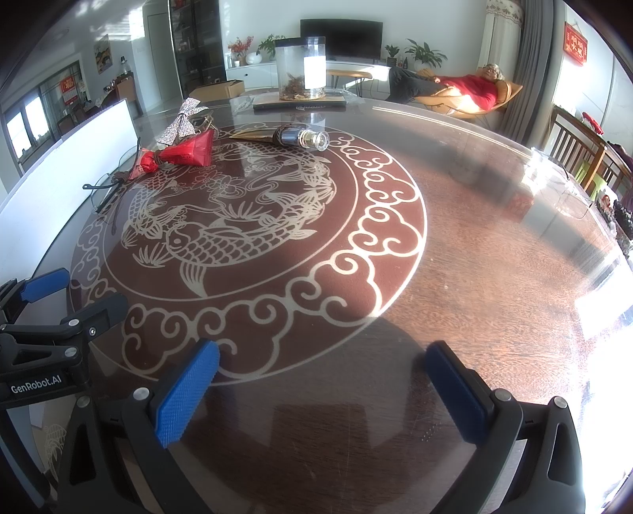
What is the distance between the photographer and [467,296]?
13.1cm

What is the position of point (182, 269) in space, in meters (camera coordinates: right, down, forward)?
(-0.091, -0.002, 0.143)

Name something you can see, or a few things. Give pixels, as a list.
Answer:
- clear jar [301, 67]

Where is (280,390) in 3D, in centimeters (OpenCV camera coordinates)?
(-1.9, 5.5, 10.3)

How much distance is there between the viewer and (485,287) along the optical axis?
13.5 centimetres

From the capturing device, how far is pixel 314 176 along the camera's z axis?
7.96 inches

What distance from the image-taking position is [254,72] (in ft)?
6.710

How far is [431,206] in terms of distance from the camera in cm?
18.1

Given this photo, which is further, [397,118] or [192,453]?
[397,118]

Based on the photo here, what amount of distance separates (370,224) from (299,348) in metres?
0.098

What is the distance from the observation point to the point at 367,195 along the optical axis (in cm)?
18.6

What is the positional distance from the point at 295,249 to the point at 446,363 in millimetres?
108

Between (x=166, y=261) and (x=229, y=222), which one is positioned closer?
(x=166, y=261)

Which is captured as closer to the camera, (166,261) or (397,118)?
(166,261)

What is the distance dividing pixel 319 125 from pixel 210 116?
14.4 centimetres

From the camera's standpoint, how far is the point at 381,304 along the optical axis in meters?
0.130

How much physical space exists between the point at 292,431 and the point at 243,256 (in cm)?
10.6

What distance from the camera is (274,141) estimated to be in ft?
0.755
